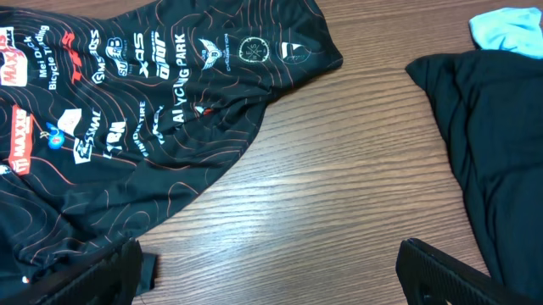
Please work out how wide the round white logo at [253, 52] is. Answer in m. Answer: Approximately 0.04m.
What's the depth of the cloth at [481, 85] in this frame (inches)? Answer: 13in.
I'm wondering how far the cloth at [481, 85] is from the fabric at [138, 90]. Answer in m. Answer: It comes to 0.42m.
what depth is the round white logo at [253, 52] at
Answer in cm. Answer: That's 36cm.
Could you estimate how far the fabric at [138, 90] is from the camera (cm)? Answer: It's 35cm away.
